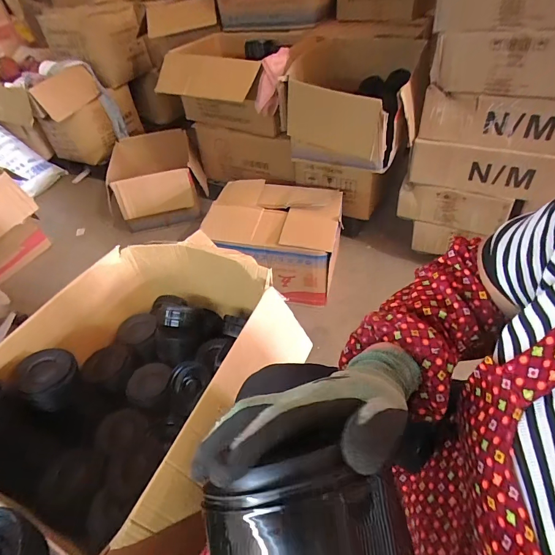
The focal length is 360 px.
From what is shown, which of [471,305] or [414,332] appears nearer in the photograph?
[414,332]

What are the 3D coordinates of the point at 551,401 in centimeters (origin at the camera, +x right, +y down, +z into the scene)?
(18.2, 8.2, 23.6)

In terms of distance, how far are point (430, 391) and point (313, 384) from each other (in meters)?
0.113

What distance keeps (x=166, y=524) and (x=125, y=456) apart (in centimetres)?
34.2

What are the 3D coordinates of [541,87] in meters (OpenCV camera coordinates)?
(0.845, -0.610, 1.141)

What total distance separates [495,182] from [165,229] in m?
1.931

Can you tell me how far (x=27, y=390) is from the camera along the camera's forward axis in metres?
0.734

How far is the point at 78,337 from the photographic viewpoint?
1.000 m

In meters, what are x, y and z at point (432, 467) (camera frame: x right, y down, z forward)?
(0.167, 0.204, 0.383)

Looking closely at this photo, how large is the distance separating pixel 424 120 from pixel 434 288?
125.8 centimetres

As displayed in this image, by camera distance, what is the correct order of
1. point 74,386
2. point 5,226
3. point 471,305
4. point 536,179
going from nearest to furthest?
point 471,305
point 74,386
point 536,179
point 5,226

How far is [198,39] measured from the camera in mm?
2270

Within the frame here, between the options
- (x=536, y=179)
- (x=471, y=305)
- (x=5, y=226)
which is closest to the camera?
(x=471, y=305)

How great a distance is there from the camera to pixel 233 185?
175.8 centimetres

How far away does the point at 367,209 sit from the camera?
1.878 meters

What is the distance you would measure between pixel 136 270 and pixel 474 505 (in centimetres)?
96.3

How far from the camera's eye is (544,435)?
0.233 metres

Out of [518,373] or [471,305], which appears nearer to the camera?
[518,373]

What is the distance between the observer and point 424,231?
1.669 m

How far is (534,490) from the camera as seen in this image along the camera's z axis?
0.223m

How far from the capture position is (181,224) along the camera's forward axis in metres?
2.417

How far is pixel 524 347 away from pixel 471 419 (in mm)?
72
